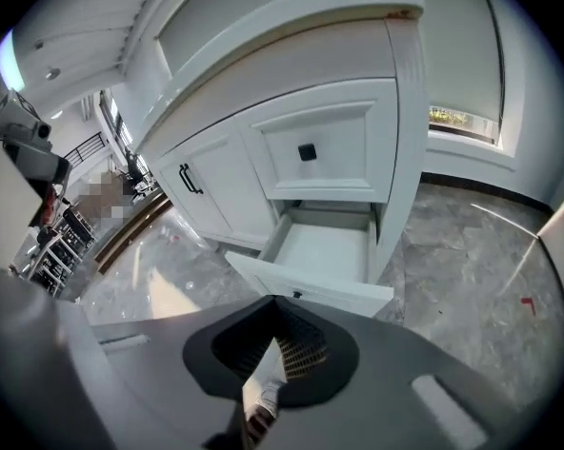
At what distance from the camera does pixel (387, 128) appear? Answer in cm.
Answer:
It's about 17.3 cm away.
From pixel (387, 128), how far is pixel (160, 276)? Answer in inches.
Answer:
Around 58.5 in, point to point.
